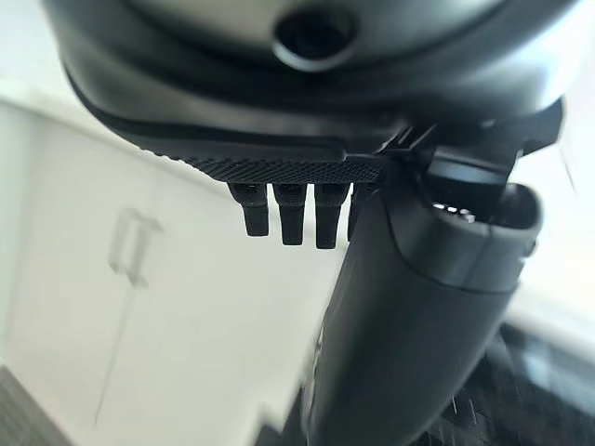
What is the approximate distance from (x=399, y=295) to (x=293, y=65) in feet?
0.158

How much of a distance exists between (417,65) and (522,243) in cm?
3.8

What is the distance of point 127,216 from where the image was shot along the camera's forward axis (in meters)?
0.610

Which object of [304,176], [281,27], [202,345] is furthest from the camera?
[202,345]

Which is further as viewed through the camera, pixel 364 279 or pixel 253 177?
pixel 253 177

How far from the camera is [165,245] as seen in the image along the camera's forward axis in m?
0.577

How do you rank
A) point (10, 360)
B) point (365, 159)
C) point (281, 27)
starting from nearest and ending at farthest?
point (281, 27) → point (365, 159) → point (10, 360)

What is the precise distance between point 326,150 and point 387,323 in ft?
0.132

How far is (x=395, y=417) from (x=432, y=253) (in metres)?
0.049

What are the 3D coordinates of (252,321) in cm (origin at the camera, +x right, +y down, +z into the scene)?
(-10.4, 15.5, 50.2)

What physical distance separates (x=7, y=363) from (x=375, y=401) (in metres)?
1.209

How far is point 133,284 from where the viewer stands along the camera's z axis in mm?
612

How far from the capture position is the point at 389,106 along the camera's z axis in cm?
5.0

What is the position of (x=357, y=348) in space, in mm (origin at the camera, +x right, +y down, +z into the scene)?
(12, 28, 70)

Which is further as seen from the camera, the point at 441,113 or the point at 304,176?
the point at 304,176

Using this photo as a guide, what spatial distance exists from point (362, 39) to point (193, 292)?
58.2cm

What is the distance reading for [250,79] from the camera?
0.047 meters

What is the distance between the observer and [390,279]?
0.060m

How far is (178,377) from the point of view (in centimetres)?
56.9

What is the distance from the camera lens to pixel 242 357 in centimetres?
51.0

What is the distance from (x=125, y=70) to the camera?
0.047 meters

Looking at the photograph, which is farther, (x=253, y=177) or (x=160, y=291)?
(x=160, y=291)

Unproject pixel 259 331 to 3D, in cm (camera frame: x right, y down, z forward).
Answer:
(-8.9, 17.1, 49.6)
